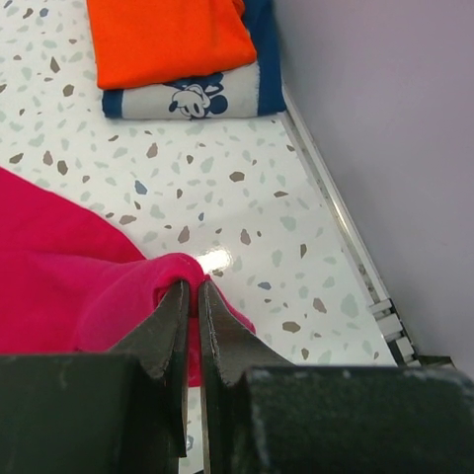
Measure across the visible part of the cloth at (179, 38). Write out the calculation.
Real size ≈ 19.2 cm
Opposite edges: (94, 45), (247, 34)
Size in pixels = √((247 - 94)² + (45 - 34)²) = 153 px
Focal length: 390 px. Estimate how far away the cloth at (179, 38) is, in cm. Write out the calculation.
Distance = focal length · real size / size in pixels = 390 · 19.2 / 153 = 48.9 cm
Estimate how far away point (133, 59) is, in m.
0.469
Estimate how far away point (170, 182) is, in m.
0.490
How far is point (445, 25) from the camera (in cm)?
30.8
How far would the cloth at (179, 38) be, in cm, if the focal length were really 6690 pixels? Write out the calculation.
Distance = focal length · real size / size in pixels = 6690 · 19.2 / 153 = 839.5 cm
